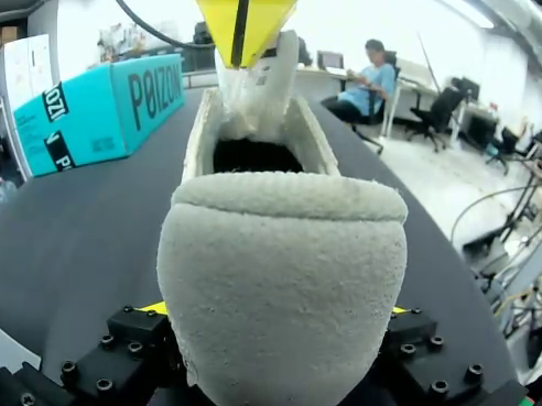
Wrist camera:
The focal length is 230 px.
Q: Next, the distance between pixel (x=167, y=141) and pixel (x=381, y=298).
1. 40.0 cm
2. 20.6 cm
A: 1
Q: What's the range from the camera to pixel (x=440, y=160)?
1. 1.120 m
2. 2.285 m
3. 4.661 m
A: 2
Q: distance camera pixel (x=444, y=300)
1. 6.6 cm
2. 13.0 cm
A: 2
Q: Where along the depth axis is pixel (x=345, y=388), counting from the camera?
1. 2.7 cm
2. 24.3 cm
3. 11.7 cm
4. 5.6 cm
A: 4
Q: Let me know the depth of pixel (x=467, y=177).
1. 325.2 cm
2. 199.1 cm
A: 2
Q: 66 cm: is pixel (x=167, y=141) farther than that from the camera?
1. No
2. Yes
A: 1
